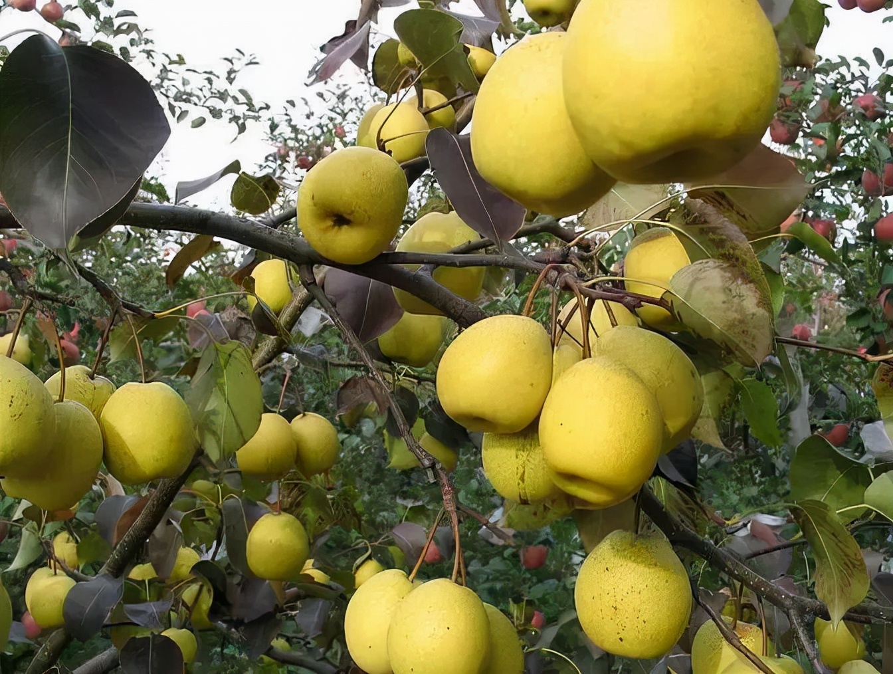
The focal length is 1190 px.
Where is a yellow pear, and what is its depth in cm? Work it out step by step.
Position in the image: (531, 131)
Endpoints: (511, 48), (557, 217)
Apparent size = sqrt((557 - 511)**2 + (217 - 48)**2) = 175 px
Actual size ~ 8.0 cm
Distance from the camera = focal length * actual size / apparent size = 1190 * 8.0 / 175 = 54.4 cm
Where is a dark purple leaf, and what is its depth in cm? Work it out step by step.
Position in the image: (472, 188)
Endpoints: (428, 132), (510, 238)
Apparent size = sqrt((510 - 428)**2 + (238 - 132)**2) = 134 px
Actual size ~ 7.9 cm
Distance from the camera = focal length * actual size / apparent size = 1190 * 7.9 / 134 = 70.2 cm
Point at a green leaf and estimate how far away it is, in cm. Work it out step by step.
Position in the image: (832, 558)
Endpoints: (812, 500), (850, 608)
Apparent size = sqrt((850 - 812)**2 + (608 - 500)**2) = 114 px
Actual size ~ 6.8 cm
Distance from the camera = focal length * actual size / apparent size = 1190 * 6.8 / 114 = 71.0 cm
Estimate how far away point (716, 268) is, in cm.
63.8
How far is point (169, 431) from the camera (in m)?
0.804
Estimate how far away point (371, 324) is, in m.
0.905
